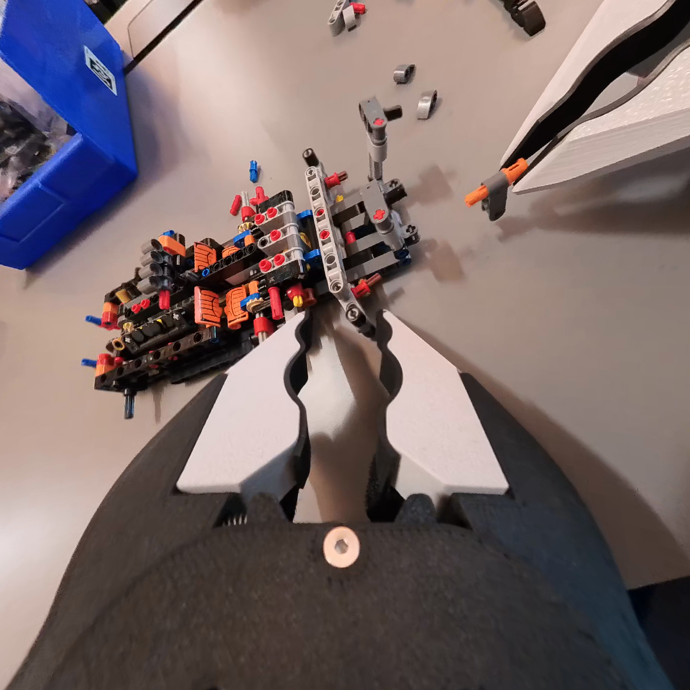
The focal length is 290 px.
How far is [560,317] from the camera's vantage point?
0.13 metres

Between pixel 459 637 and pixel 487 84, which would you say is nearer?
pixel 459 637

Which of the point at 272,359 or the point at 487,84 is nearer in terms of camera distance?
the point at 272,359

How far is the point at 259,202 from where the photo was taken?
0.598 ft

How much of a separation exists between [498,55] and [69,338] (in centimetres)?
38.8

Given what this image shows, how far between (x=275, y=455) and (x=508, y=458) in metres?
0.05

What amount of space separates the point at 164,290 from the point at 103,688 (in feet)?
0.52

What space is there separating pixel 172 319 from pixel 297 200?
0.11 m

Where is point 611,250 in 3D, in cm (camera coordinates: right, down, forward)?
(11.4, -4.1, 12.6)

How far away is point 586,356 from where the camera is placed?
12.1cm

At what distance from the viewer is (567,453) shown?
0.12 metres

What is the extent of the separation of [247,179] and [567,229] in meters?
0.21

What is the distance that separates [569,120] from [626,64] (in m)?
0.02

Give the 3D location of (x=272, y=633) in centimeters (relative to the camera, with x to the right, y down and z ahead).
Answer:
(-1.0, 4.0, 4.1)

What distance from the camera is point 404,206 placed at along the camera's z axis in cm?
16.9

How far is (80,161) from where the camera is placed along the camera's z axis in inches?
9.65

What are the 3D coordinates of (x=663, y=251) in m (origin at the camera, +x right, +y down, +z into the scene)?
(0.129, -0.038, 0.119)

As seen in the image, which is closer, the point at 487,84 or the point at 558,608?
the point at 558,608

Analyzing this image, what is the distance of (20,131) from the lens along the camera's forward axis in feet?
0.88

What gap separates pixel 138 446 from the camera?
20.1cm

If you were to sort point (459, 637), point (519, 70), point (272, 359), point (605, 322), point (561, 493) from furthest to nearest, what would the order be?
point (519, 70)
point (605, 322)
point (272, 359)
point (561, 493)
point (459, 637)

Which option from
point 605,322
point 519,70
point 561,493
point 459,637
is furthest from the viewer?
point 519,70

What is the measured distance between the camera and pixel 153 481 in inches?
2.48
